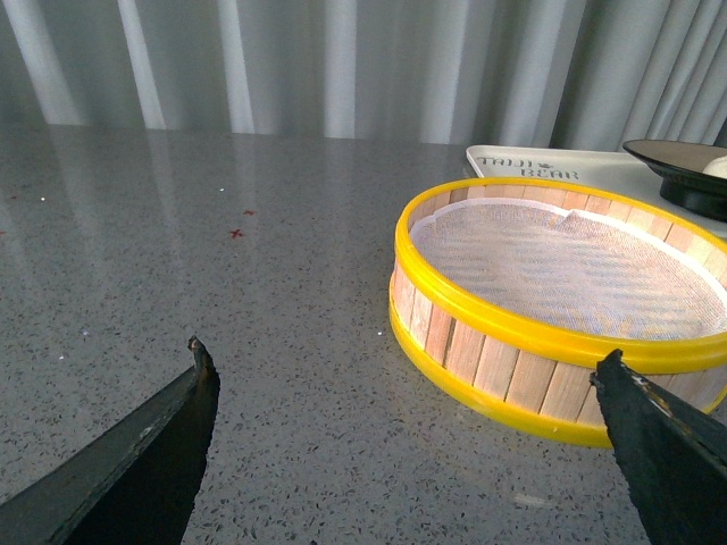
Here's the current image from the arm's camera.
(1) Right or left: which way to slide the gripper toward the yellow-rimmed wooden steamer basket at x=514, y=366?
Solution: right
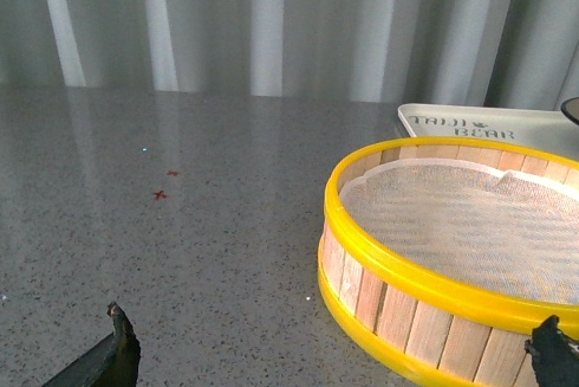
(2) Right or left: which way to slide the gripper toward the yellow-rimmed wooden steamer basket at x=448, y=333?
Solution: right
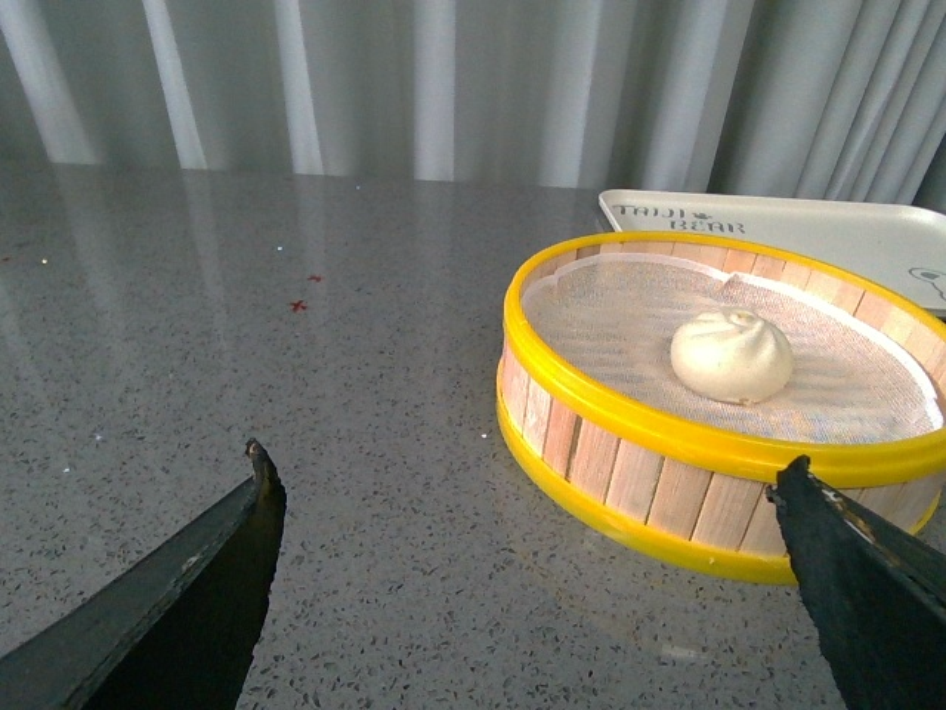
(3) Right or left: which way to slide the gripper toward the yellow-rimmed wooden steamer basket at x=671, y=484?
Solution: right
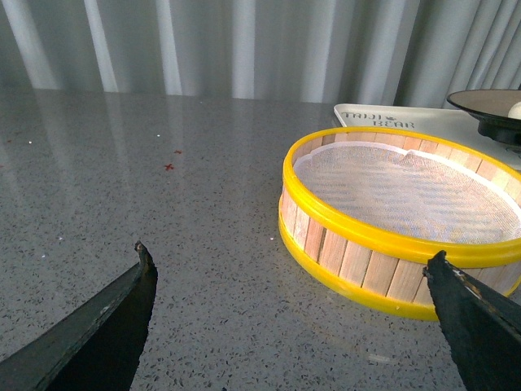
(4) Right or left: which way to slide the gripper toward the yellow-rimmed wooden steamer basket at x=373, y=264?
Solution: right
